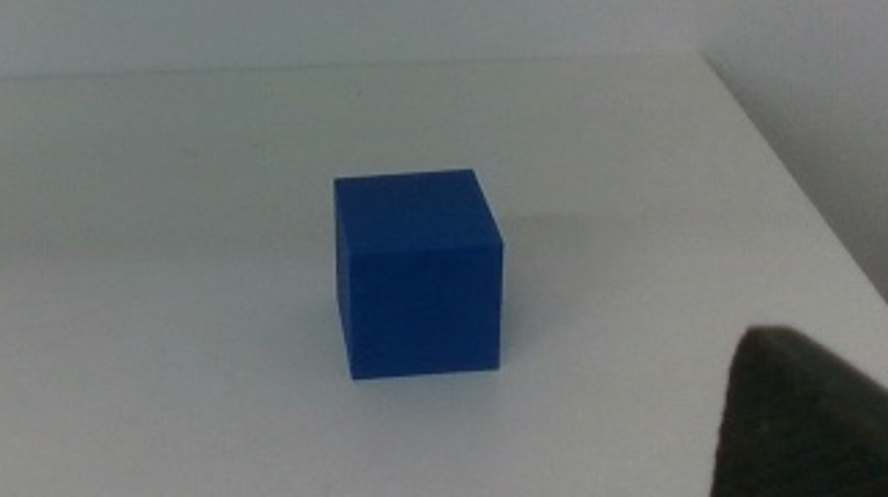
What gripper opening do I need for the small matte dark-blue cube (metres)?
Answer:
0.054
